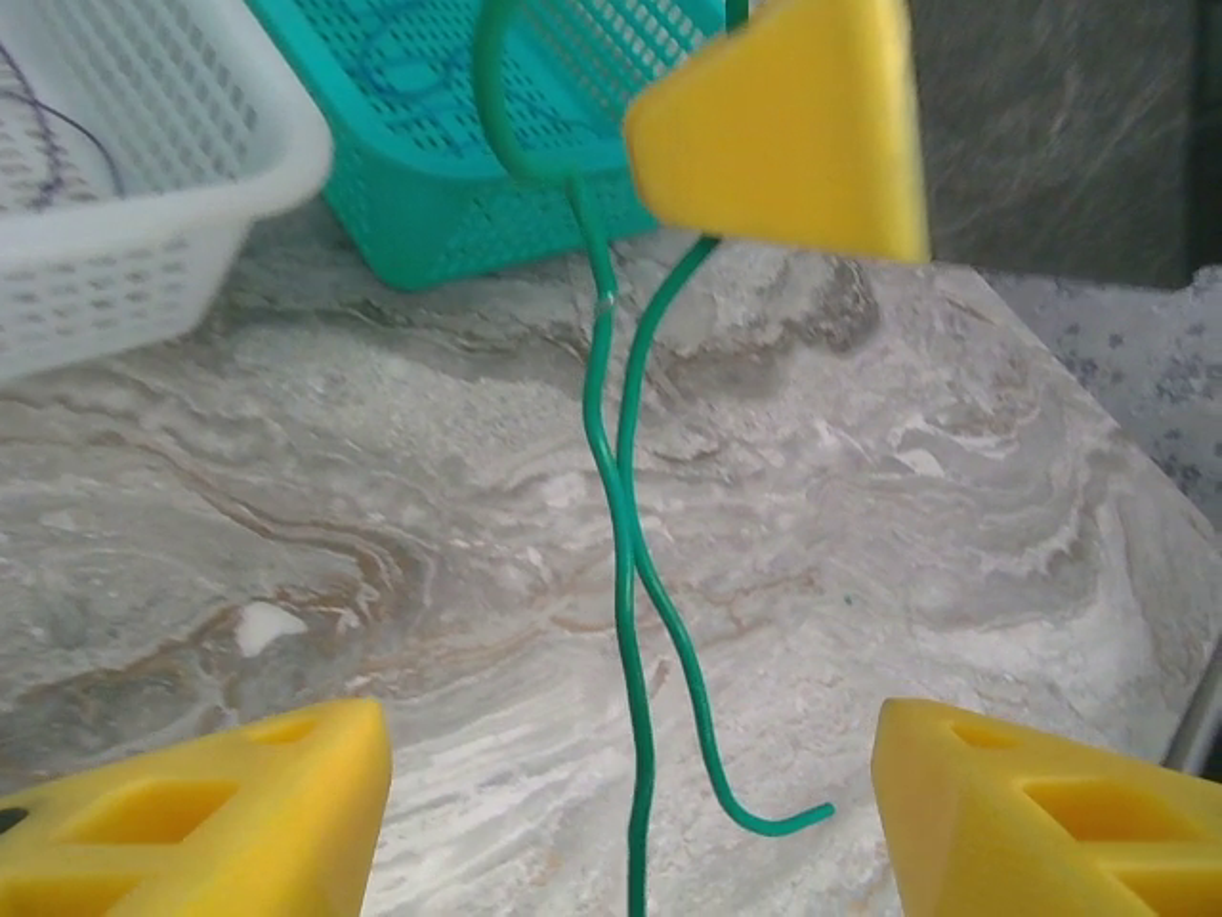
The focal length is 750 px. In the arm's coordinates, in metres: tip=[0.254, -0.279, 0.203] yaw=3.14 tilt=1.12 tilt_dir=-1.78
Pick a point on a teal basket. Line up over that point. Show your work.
Teal basket: pixel (422, 195)
Where the gripper would land: (397, 898)
Gap right in the picture ≈ -0.043 m, ignoring height (the point only appears right of the landing spot because of the viewpoint)
Gap up in the picture ≈ 0.213 m
Picture right, in the arm's axes = (cos(yaw), sin(yaw)) = (cos(3.14), sin(3.14)) = (-1.000, 0.002)
Picture up, in the arm's axes = (-sin(yaw), cos(yaw)) = (-0.002, -1.000)
Move = gap right × picture right + gap up × picture up = -0.043 × (-1.000, 0.002) + 0.213 × (-0.002, -1.000) = (0.043, -0.213) m
Goal = tip + move = (0.254, -0.279) + (0.043, -0.213) = (0.297, -0.492) m
Distance to move = √(0.043² + (-0.213)²) = 0.217 m
Already lined up (within 0.02 m)? 0.217 ≥ 0.02, so no
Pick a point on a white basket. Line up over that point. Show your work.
White basket: pixel (121, 247)
Where the gripper would land: (397, 898)
Gap right in the picture ≈ -0.112 m
Gap up in the picture ≈ 0.133 m
Picture right, in the arm's axes = (cos(yaw), sin(yaw)) = (cos(3.14), sin(3.14)) = (-1.000, 0.002)
Picture up, in the arm's axes = (-sin(yaw), cos(yaw)) = (-0.002, -1.000)
Move = gap right × picture right + gap up × picture up = -0.112 × (-1.000, 0.002) + 0.133 × (-0.002, -1.000) = (0.112, -0.133) m
Goal = tip + move = (0.254, -0.279) + (0.112, -0.133) = (0.366, -0.412) m
Distance to move = √(0.112² + (-0.133)²) = 0.174 m
Already lined up (within 0.02 m)? 0.174 ≥ 0.02, so no
